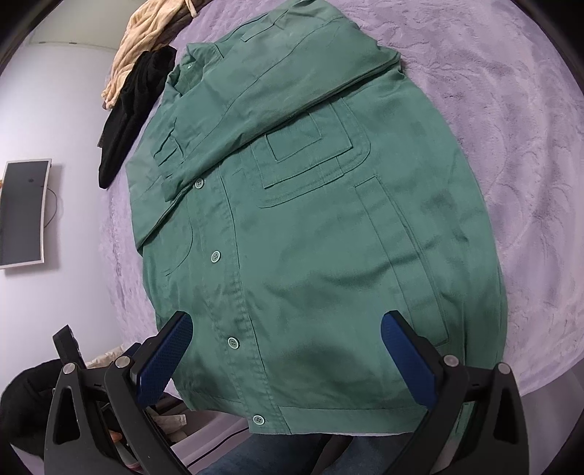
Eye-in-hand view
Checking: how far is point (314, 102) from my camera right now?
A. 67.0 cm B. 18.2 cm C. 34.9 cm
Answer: B
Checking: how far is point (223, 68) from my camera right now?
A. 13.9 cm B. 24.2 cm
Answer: B
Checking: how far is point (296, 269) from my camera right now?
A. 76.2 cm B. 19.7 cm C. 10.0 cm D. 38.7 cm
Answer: B
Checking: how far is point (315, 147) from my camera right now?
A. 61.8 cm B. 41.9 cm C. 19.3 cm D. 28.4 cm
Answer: C
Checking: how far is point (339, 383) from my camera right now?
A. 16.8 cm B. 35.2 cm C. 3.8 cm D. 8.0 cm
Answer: A
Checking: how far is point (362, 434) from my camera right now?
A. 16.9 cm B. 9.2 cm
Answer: A
